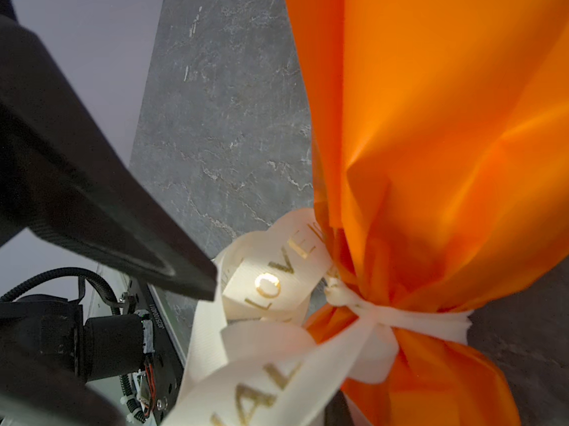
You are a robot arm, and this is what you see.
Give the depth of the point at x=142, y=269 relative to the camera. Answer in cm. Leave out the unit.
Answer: 10.7
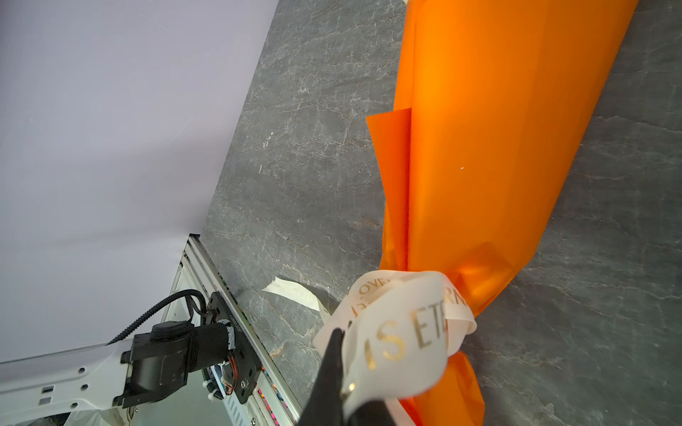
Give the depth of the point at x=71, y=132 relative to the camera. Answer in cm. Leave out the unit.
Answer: 43.1
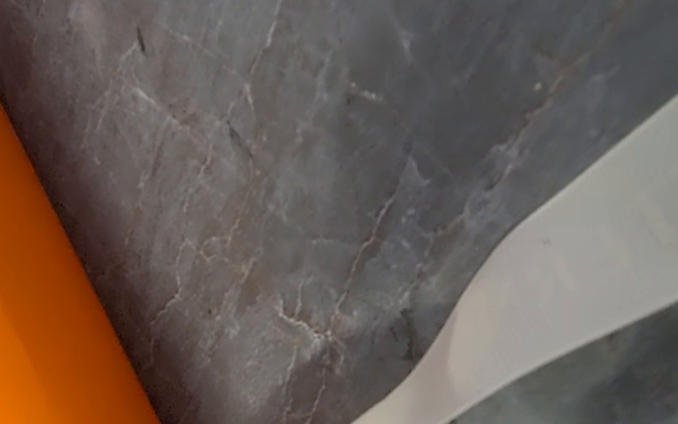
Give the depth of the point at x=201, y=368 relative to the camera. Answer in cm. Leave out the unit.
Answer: 16.3
